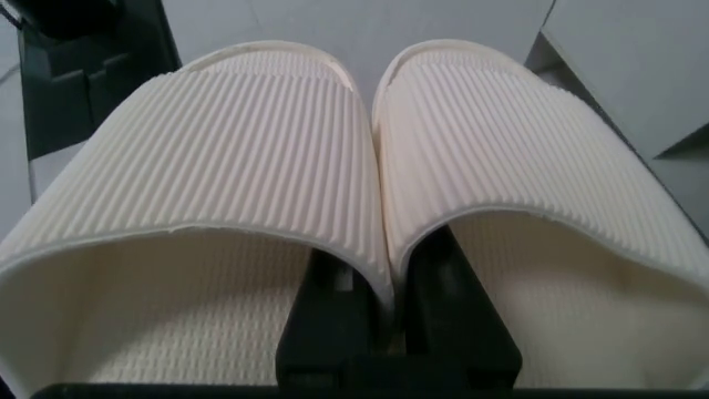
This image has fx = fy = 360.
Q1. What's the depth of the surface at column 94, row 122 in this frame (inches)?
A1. 34.7 in

